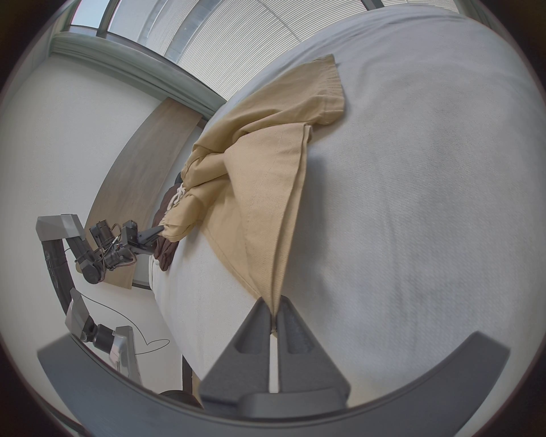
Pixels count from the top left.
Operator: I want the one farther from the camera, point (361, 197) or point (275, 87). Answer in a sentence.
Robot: Ranking point (361, 197) and point (275, 87) by depth, the farther comes out as point (275, 87).
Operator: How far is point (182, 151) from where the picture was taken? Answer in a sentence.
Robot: Along the camera's viewing axis, point (182, 151) is 101.7 cm out.
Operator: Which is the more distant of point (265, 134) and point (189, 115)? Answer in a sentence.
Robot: From the camera's viewpoint, the farther of point (265, 134) and point (189, 115) is point (189, 115).
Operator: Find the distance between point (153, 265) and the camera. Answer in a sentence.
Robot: In this image, the depth of point (153, 265) is roughly 67.0 cm.
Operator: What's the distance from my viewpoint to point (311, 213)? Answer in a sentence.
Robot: In this image, the depth of point (311, 213) is roughly 12.8 cm.
